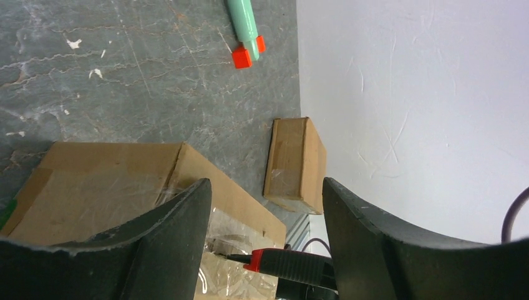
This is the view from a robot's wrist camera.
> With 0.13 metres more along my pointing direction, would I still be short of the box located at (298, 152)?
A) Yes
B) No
A
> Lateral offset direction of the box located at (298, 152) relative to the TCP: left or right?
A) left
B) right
B
